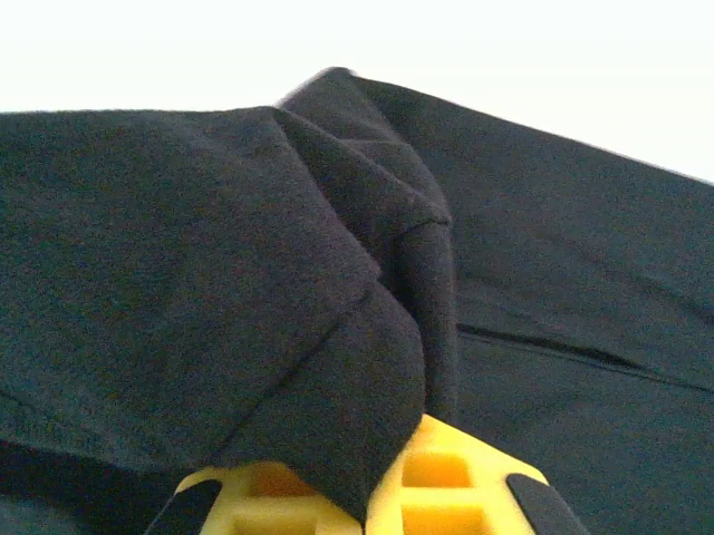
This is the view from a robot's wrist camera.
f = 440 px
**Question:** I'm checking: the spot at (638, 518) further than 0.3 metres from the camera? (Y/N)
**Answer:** N

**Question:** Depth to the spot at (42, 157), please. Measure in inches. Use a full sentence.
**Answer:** The z-distance from the camera to the spot at (42, 157) is 3.0 inches.

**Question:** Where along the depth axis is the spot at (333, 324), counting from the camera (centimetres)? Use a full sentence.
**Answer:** From the viewpoint of this photo, the spot at (333, 324) is 6.4 centimetres away.

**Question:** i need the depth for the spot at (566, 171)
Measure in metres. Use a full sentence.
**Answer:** The estimated depth of the spot at (566, 171) from the camera is 0.237 metres.

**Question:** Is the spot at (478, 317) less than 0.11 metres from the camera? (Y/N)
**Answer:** N

